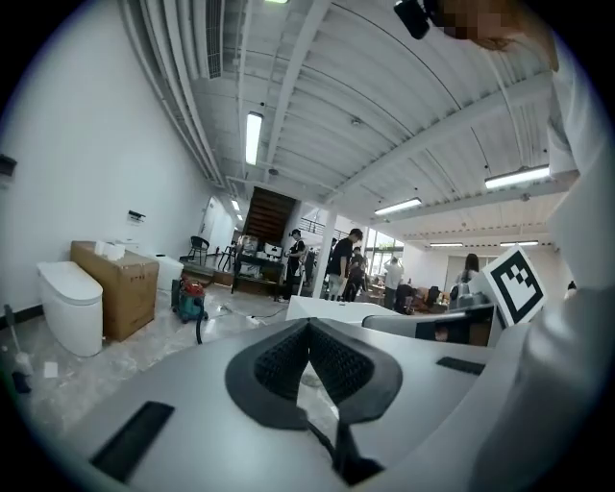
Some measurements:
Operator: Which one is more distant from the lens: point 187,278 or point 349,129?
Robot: point 187,278
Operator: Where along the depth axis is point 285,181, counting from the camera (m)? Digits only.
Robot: 3.58
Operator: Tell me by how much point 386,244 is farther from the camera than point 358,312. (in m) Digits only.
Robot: 3.76
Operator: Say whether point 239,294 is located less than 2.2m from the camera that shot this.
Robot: no
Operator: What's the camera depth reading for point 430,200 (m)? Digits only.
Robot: 2.62
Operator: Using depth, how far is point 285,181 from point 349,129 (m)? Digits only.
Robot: 2.22
